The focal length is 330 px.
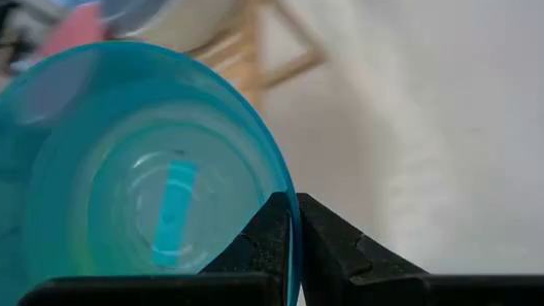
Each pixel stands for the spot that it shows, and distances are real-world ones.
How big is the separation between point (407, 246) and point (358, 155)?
0.381 ft

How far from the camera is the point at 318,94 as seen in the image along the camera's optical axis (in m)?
0.465

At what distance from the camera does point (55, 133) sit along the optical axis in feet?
0.457

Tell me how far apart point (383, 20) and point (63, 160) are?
429 millimetres

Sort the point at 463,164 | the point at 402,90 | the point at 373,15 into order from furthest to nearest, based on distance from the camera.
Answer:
the point at 373,15 → the point at 402,90 → the point at 463,164

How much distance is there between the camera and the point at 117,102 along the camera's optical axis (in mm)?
137

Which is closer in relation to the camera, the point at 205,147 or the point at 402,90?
the point at 205,147

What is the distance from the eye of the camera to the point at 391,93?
40.1 centimetres

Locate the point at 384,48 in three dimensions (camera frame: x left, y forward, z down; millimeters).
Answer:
(-144, 430, -133)

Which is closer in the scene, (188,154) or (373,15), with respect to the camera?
(188,154)

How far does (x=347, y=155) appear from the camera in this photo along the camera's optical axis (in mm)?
403

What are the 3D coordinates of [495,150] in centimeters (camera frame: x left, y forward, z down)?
(-20.7, 31.4, -0.2)

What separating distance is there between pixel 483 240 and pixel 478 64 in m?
0.182

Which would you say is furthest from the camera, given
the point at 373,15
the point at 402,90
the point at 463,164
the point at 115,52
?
the point at 373,15

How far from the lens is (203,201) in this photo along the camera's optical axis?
5.59 inches

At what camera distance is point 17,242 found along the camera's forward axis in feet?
0.453

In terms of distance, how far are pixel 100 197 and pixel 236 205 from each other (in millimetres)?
63

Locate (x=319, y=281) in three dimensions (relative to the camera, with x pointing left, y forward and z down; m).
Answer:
(-0.011, 0.075, 0.029)

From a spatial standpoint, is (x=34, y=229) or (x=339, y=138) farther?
(x=339, y=138)

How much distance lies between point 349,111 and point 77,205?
34.3cm

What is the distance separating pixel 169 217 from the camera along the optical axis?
144 mm

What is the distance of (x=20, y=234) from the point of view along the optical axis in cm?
13.9

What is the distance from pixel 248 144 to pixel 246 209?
1.08 inches
